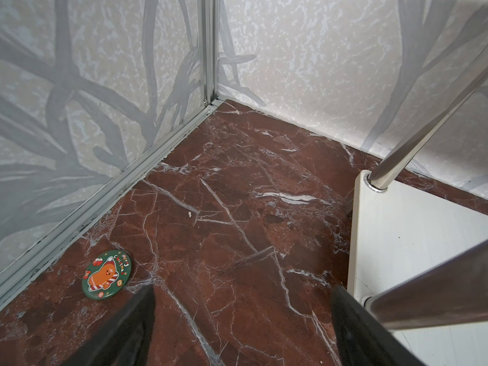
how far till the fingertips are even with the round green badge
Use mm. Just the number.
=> 100
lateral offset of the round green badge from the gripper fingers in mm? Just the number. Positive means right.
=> -150
